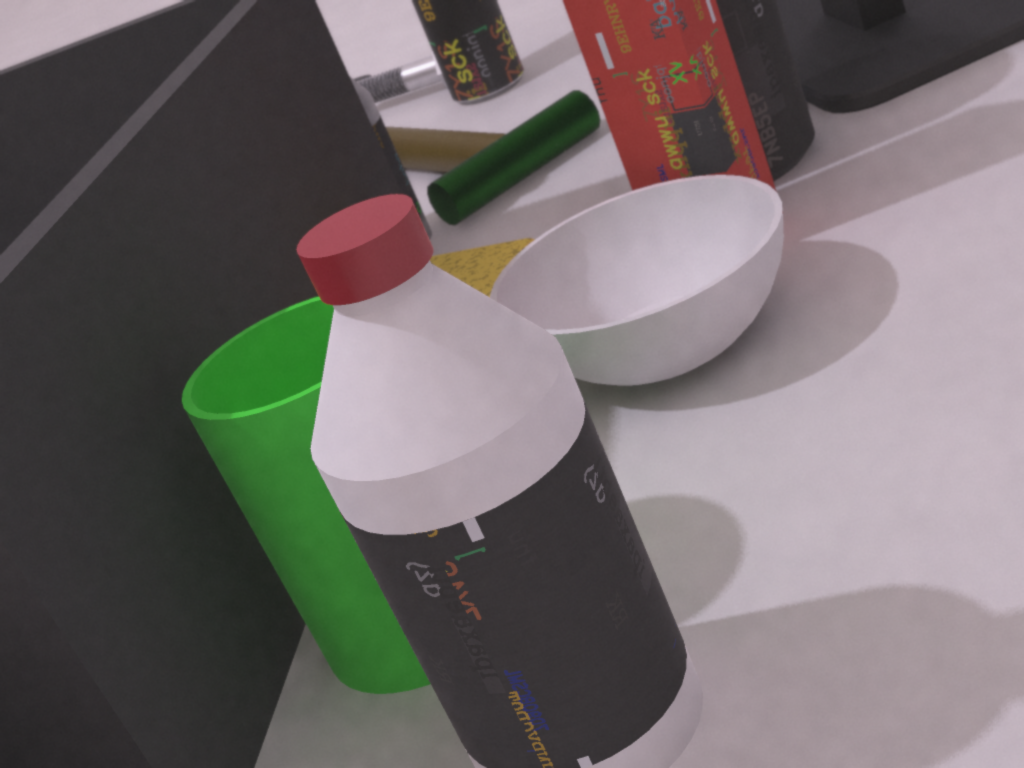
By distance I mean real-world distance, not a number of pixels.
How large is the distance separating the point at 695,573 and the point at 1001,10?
1.395ft

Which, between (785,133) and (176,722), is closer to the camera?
(176,722)

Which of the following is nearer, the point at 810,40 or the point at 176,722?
the point at 176,722

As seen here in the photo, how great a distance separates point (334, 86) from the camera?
27.44 inches

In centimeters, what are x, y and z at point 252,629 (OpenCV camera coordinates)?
(-8.6, 8.1, 48.5)

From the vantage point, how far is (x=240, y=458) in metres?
0.431

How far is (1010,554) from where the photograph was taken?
0.416 meters

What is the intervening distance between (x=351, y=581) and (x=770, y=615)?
0.414ft

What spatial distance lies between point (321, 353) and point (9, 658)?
0.143 metres

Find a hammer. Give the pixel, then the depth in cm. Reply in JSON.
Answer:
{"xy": [492, 154], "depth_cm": 80.9}

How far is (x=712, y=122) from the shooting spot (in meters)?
0.609

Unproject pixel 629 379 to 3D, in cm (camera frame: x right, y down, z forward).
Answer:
(4.5, -0.2, 55.6)

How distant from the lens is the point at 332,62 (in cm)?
70.3

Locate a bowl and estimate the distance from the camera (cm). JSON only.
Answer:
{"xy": [649, 272], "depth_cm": 62.8}

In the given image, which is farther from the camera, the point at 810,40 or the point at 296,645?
the point at 810,40

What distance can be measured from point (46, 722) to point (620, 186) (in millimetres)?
450

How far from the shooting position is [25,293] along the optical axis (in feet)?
1.353

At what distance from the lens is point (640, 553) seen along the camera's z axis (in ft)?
1.270

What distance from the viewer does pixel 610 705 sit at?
0.379 m
